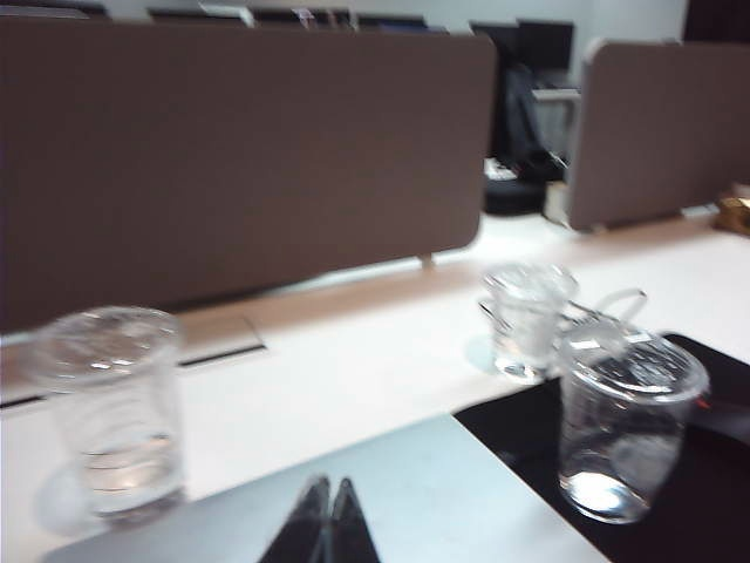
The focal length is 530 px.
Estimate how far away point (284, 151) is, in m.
0.677
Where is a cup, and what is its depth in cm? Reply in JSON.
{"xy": [106, 360], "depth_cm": 32.7}
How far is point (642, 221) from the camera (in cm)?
114.0
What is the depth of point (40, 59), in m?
0.524
